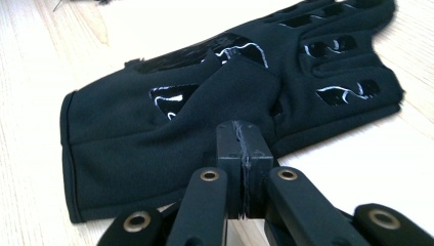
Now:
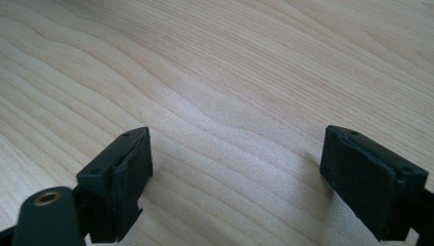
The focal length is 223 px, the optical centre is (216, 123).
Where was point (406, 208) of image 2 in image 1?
on the gripper
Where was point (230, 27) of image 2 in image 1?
out of view
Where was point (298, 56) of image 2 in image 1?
out of view
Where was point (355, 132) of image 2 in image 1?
on the gripper
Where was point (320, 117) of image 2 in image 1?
out of view
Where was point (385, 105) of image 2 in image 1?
out of view
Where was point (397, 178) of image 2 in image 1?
on the gripper
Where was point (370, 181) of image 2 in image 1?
on the gripper
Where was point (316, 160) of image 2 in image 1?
out of view
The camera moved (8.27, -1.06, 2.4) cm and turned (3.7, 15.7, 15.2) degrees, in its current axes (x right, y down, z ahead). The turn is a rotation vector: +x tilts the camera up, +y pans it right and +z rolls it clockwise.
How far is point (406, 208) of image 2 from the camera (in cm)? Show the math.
In image 1: it moves with the camera, so can't triangulate
Depth ≈ 6.0 cm
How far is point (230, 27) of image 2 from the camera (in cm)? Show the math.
In image 1: out of view, so can't triangulate
Depth ≈ 15.2 cm
